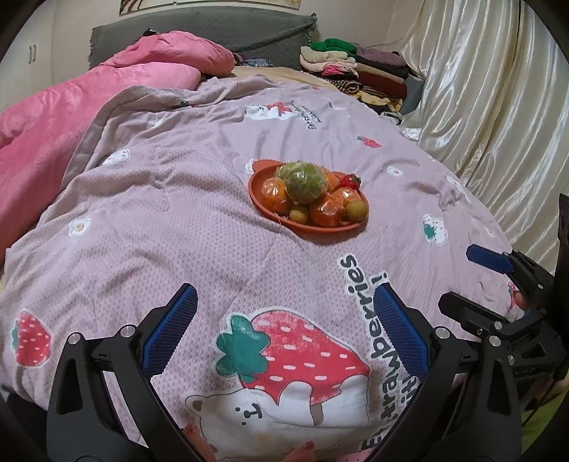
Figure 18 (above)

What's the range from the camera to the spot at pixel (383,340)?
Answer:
about 172 mm
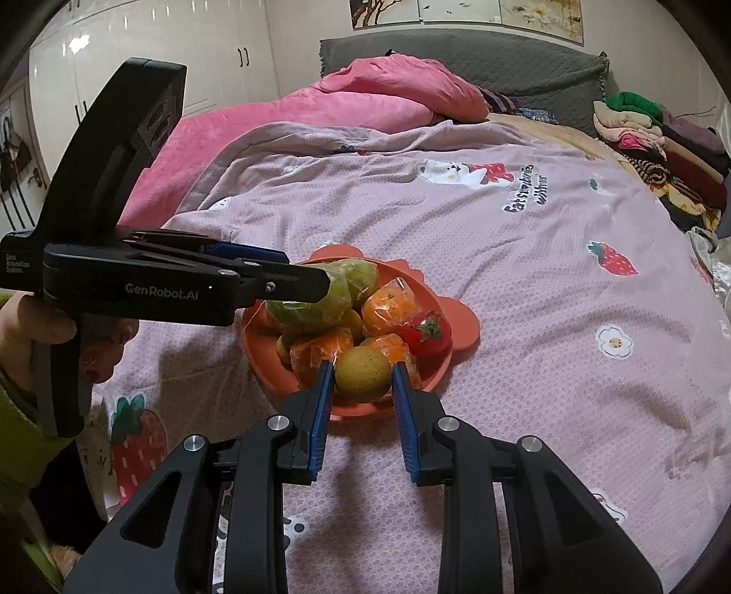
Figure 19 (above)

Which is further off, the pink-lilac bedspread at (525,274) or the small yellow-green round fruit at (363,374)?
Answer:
the pink-lilac bedspread
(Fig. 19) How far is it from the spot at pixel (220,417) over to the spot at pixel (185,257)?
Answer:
about 119 mm
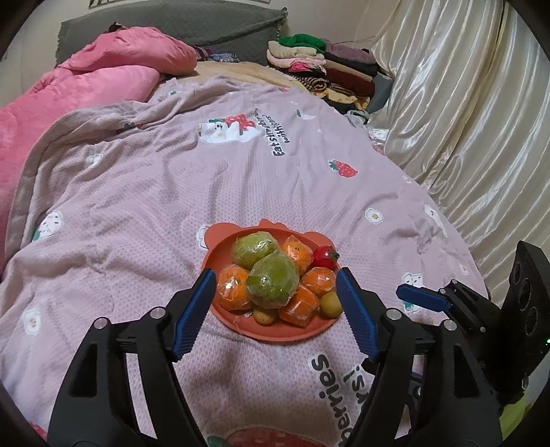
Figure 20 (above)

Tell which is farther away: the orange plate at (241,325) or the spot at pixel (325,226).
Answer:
the spot at pixel (325,226)
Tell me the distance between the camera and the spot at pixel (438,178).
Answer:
about 1192 mm
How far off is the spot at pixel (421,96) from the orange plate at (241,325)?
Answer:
about 1664 mm
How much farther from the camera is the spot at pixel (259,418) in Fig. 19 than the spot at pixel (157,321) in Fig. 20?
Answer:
94 mm
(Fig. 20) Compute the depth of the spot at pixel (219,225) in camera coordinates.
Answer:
about 240 mm
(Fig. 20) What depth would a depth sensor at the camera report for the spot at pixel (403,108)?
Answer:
about 1149 mm
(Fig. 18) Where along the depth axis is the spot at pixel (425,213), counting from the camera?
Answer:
about 308 mm
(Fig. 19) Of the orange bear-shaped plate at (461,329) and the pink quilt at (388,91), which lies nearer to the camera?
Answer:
the orange bear-shaped plate
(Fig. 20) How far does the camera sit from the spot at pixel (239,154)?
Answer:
about 354 mm
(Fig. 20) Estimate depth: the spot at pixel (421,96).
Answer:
about 1025 mm
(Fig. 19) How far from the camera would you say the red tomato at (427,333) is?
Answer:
about 153 mm
